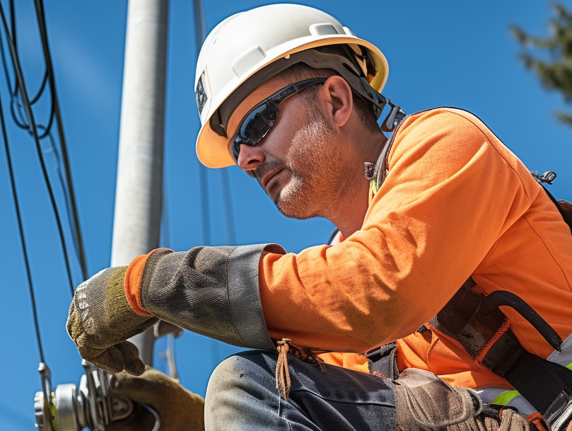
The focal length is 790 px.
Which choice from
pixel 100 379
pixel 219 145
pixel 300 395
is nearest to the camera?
pixel 300 395

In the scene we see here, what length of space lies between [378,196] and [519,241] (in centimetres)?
39

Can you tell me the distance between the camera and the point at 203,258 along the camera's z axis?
1.85m

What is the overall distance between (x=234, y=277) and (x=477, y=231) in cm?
59

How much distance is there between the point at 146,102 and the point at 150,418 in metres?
1.20

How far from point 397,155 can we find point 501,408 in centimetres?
66

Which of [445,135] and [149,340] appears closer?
[445,135]

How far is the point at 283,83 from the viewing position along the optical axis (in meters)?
2.69

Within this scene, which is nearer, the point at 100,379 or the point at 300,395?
the point at 300,395

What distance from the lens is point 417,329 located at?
1989 millimetres

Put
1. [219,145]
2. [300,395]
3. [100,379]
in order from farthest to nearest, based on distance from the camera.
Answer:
[219,145] > [100,379] > [300,395]

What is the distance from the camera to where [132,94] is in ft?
10.1

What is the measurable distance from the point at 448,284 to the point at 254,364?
1.57ft

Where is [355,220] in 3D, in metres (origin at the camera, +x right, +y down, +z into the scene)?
(0.22, 0.02, 2.51)

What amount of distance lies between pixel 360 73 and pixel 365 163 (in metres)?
0.62

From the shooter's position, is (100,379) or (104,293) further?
(100,379)

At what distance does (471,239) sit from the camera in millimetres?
1870

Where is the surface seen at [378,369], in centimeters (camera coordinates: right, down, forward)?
(27, 45, 230)

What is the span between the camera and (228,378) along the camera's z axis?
1.75 metres

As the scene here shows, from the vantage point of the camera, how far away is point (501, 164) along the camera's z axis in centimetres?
199

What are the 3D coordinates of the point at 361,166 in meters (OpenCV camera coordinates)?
(0.24, -0.15, 2.52)

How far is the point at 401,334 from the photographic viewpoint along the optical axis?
1814mm

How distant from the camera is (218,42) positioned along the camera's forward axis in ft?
9.33
